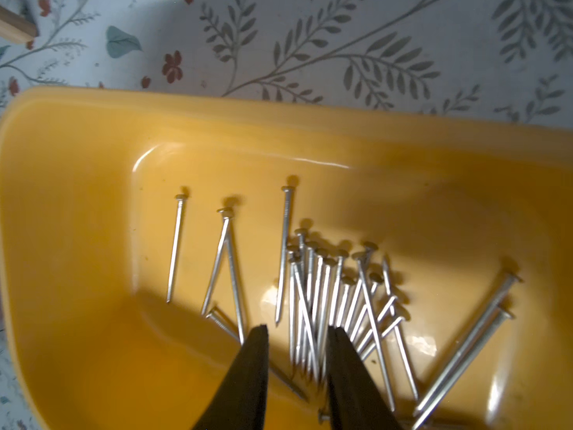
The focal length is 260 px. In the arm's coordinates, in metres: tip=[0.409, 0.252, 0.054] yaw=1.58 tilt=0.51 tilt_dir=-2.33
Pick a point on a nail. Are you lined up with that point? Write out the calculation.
Nail: pixel (179, 197)
Going straight down, the gripper lands at: (331, 289)
Error right in the image ≈ -0.093 m
Error up in the image ≈ 0.039 m
Image right, in the arm's axes = (cos(yaw), sin(yaw)) = (cos(1.58), sin(1.58)) = (-0.009, 1.000)
Image up, in the arm's axes = (-sin(yaw), cos(yaw)) = (-1.000, -0.009)
Move = error right × image right + error up × image up = -0.093 × (-0.009, 1.000) + 0.039 × (-1.000, -0.009) = (-0.038, -0.093) m
Goal = tip + move = (0.409, 0.252) + (-0.038, -0.093) = (0.371, 0.159) m
Distance to move = √((-0.038)² + (-0.093)²) = 0.100 m
Lined up (within 0.02 m)? 0.100 ≥ 0.02, so no
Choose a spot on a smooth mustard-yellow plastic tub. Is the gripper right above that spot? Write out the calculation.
Smooth mustard-yellow plastic tub: pixel (471, 197)
Going straight down, the gripper lands at: (331, 289)
Error right in the image ≈ 0.056 m
Error up in the image ≈ 0.047 m
Image right, in the arm's axes = (cos(yaw), sin(yaw)) = (cos(1.58), sin(1.58)) = (-0.009, 1.000)
Image up, in the arm's axes = (-sin(yaw), cos(yaw)) = (-1.000, -0.009)
Move = error right × image right + error up × image up = 0.056 × (-0.009, 1.000) + 0.047 × (-1.000, -0.009) = (-0.048, 0.056) m
Goal = tip + move = (0.409, 0.252) + (-0.048, 0.056) = (0.361, 0.308) m
Distance to move = √((-0.048)² + 0.056²) = 0.074 m
Lined up (within 0.02 m)? 0.074 ≥ 0.02, so no
